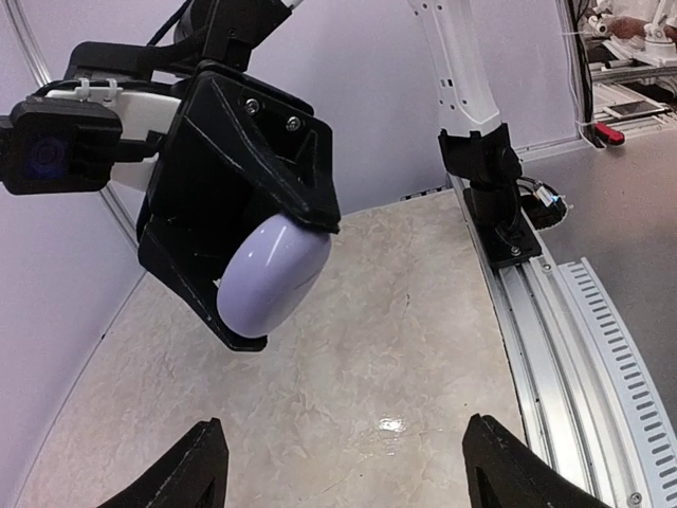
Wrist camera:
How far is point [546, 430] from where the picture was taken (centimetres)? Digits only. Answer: 25.4
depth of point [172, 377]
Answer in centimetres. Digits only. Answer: 48.0
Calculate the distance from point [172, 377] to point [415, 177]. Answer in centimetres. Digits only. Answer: 54.8
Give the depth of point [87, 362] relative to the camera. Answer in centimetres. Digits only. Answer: 62.4
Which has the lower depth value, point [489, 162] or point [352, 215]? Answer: point [489, 162]
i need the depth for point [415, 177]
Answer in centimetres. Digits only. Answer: 70.0
